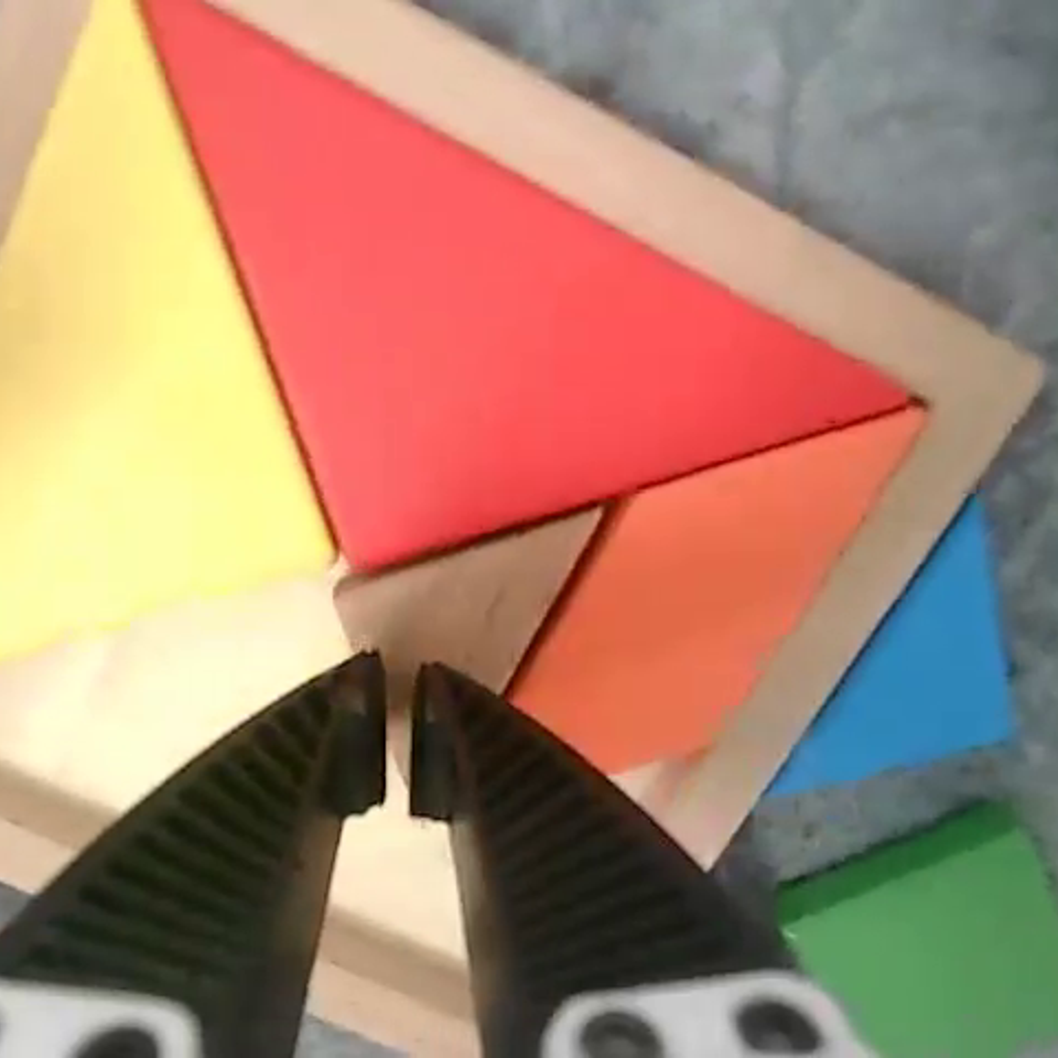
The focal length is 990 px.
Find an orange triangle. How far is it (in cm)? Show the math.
Position in the image: (713, 596)
Edges: (622, 500), (798, 617)
Size in pixels = sqrt((798 - 622)^2 + (617 - 500)^2) = 211 px
Actual size ≈ 2.6 cm
Distance = focal length * actual size / size in pixels = 990 * 2.6 / 211 = 12.2 cm
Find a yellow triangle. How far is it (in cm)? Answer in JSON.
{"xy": [95, 461], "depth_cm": 11.8}
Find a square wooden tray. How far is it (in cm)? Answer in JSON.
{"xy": [977, 378], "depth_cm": 11.4}
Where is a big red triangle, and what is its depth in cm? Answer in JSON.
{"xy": [472, 331], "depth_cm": 11.2}
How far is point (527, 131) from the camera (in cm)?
10.6
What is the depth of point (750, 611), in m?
0.12
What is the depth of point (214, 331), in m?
0.11
